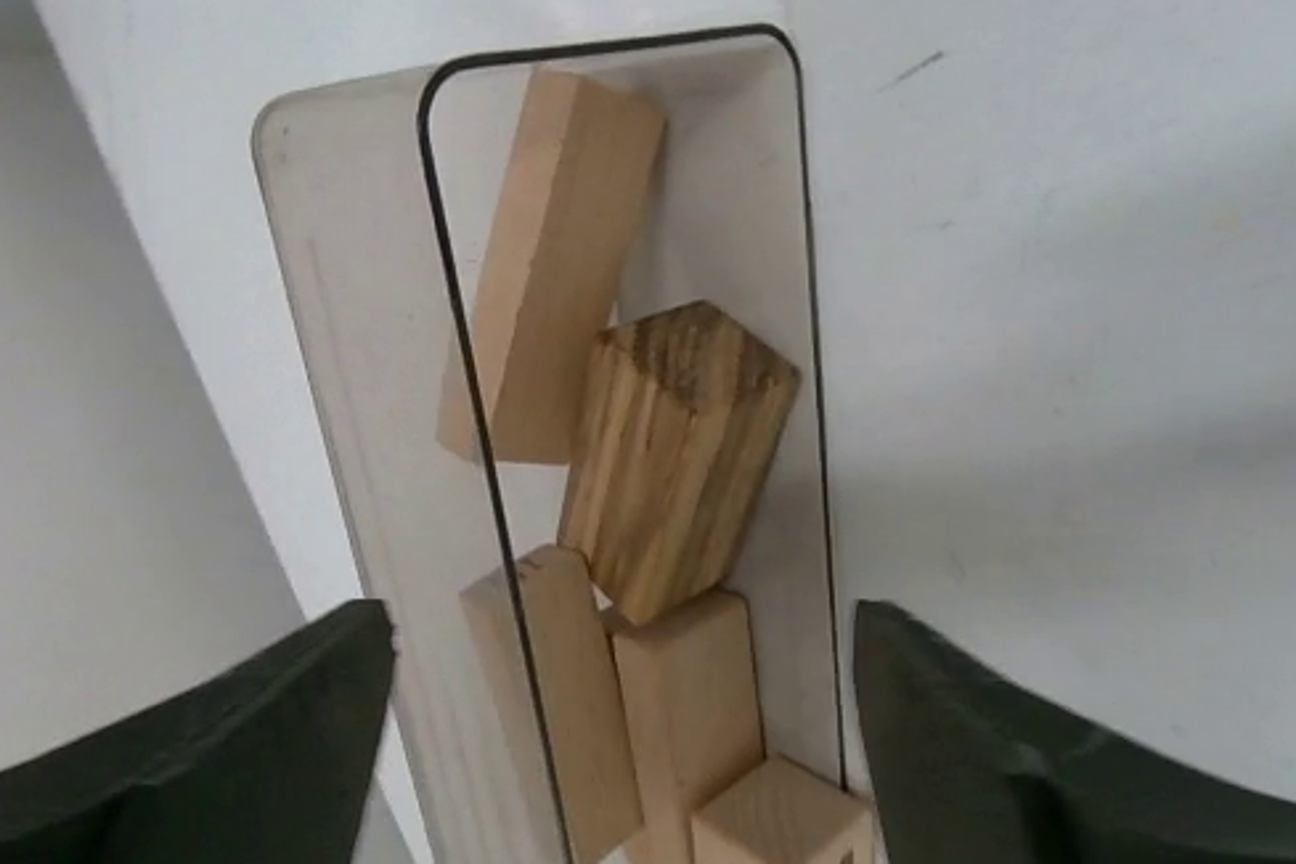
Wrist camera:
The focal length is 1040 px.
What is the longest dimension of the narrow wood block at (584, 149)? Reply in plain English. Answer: The physical length of the narrow wood block at (584, 149) comes to roughly 7 cm.
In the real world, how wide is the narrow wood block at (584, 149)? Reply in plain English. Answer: The narrow wood block at (584, 149) is approximately 3 cm in width.
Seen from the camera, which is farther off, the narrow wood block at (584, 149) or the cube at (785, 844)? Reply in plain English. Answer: In terms of distance to the camera, between the narrow wood block at (584, 149) and the cube at (785, 844) the larger belongs to the cube.
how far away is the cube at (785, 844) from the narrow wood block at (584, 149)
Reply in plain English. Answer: Between the narrow wood block at (584, 149) and the cube at (785, 844), the distance is 15 cm.
